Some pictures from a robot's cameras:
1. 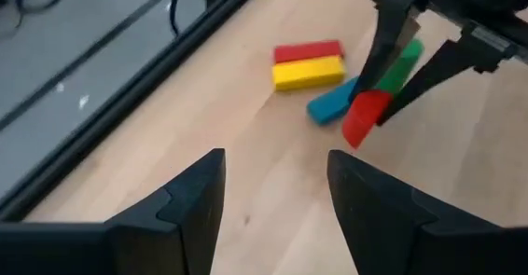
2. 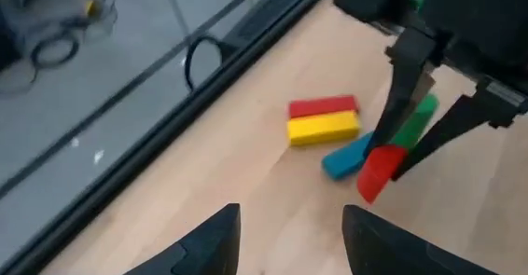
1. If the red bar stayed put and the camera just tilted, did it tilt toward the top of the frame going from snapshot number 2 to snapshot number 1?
no
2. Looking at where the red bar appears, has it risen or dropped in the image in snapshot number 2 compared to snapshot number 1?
dropped
